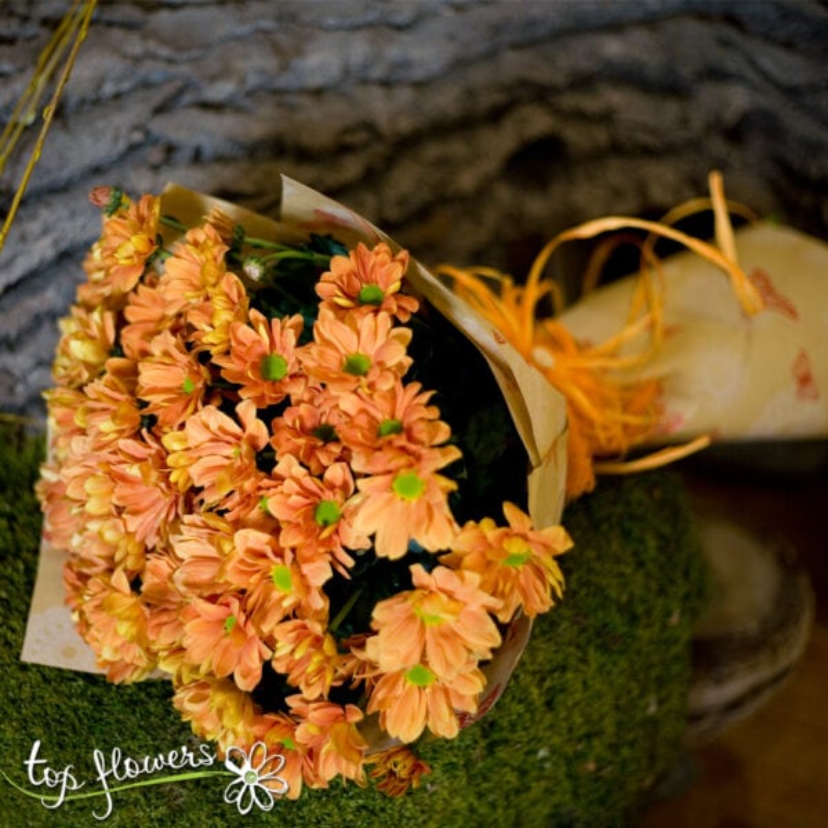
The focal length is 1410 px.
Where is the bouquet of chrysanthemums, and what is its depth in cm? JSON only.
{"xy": [287, 490], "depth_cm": 57.1}
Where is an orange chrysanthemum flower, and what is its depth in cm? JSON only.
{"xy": [434, 624], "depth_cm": 56.4}
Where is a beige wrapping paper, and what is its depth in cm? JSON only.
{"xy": [498, 355], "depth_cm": 63.0}
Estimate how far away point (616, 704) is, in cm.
76.5
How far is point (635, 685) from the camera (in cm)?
77.7
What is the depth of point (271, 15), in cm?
86.9
